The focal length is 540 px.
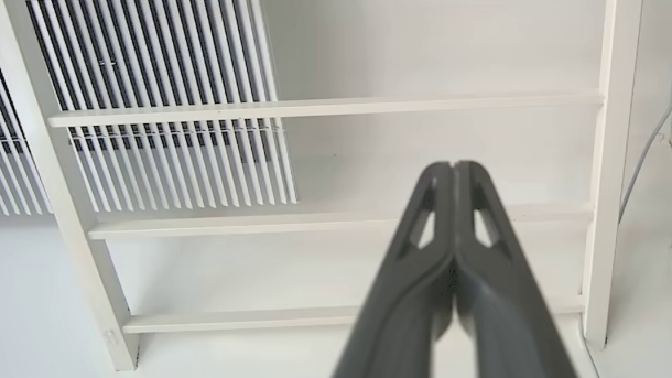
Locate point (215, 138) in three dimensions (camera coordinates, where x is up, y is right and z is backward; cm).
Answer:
(8.4, -19.1, -92.6)

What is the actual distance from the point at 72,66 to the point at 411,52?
0.536m

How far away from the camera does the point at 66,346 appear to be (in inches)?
42.96

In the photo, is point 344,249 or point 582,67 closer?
point 582,67

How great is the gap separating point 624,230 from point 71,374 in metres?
1.033

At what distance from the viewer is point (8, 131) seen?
104.8cm

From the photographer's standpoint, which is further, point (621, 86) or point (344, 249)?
point (344, 249)

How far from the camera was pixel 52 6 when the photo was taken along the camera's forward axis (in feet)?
2.694

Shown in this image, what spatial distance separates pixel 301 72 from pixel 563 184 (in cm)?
50.3

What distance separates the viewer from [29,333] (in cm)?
110.8

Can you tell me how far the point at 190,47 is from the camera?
2.749 feet

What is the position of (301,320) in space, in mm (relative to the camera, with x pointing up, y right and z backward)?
(-226, -54, -992)

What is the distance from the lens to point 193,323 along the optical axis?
1028 millimetres

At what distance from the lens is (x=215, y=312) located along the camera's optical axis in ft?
3.378

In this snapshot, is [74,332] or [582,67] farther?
[74,332]

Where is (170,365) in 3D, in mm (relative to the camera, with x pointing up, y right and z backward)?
(-309, -284, -1052)

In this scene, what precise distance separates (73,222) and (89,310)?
235 mm

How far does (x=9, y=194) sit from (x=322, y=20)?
2.210ft

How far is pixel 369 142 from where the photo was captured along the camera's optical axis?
1.040 meters

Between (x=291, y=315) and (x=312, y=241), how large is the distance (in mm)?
135

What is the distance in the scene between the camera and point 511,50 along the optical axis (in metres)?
0.921
